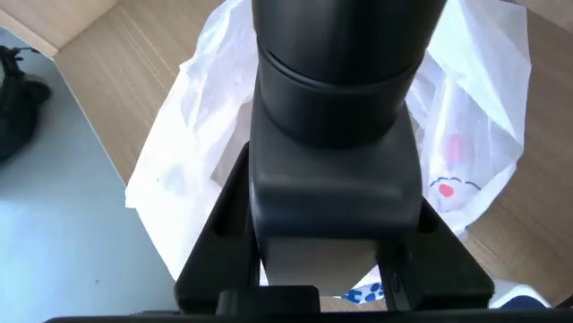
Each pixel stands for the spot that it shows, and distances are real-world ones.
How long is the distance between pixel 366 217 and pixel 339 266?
0.031 meters

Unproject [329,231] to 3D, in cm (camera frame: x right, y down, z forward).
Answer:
(1.0, 1.7, 6.9)

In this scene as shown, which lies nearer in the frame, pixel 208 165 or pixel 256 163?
pixel 256 163

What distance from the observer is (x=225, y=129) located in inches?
11.83

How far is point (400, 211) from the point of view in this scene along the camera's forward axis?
0.215ft

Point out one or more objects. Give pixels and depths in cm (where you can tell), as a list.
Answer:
- bag [202,161]
- bottle [336,152]: 6.8 cm

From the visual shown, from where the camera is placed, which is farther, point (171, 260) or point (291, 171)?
point (171, 260)

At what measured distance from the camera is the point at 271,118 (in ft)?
0.233

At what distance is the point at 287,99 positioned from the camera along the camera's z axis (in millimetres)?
60

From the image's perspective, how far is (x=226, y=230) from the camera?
0.088 meters

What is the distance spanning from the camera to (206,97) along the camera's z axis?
270mm

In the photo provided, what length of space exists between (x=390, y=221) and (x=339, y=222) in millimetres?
12

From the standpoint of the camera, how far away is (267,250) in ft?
0.259

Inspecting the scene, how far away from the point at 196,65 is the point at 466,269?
23.9cm

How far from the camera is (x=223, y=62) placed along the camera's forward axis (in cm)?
27.2

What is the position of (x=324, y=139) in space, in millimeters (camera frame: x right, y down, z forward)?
(9, -5, 66)

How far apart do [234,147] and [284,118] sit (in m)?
0.254
